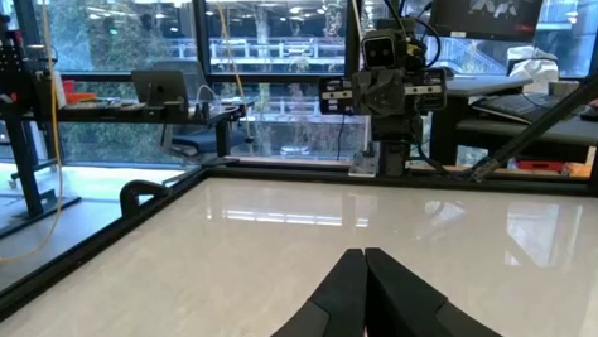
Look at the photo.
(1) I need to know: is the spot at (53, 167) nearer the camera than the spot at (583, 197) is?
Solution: no
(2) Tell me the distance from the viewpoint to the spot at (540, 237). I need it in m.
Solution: 0.53 m
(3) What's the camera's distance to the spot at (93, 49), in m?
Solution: 3.40 m
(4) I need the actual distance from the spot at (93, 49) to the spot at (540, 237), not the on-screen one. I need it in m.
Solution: 3.63 m
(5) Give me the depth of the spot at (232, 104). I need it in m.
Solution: 2.58 m
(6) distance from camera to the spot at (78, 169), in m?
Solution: 3.62 m
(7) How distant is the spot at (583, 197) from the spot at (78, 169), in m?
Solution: 3.78 m
